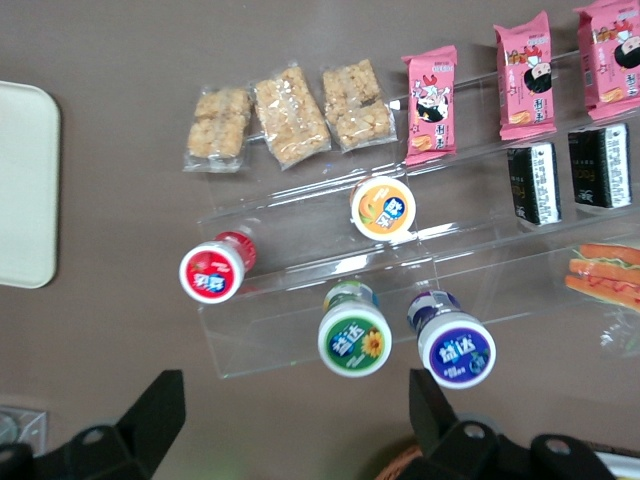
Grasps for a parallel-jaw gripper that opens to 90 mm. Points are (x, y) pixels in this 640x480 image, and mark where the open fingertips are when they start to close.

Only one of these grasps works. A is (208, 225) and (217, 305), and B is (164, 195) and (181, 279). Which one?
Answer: A

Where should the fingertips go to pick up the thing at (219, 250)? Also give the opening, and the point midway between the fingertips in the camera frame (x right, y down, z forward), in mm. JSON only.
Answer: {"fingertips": [[194, 235], [246, 296]], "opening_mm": 76, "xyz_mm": [-100, 25, 372]}

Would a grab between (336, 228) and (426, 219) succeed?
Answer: Yes

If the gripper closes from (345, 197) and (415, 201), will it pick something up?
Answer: Yes

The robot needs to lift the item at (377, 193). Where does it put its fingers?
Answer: [[353, 237], [406, 174]]

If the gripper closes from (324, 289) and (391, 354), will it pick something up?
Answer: Yes

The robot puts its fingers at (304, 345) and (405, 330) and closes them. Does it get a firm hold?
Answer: Yes

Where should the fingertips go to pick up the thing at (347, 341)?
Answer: [[306, 330], [398, 323]]

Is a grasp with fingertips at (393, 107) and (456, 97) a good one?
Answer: Yes

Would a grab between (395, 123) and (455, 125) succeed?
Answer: Yes

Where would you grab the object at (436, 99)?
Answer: [[395, 111], [455, 107]]

